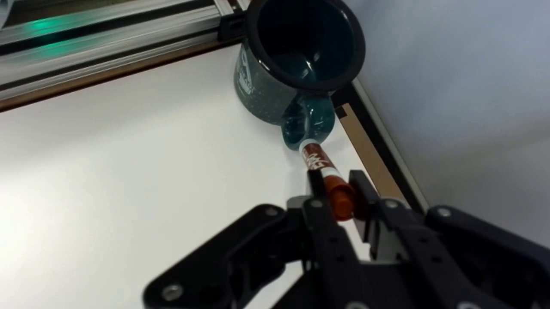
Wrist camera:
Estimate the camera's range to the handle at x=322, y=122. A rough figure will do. roughly 256 mm
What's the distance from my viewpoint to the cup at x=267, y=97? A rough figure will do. roughly 272 mm
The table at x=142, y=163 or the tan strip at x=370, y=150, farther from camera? the tan strip
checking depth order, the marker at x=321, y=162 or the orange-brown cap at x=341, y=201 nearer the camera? the orange-brown cap
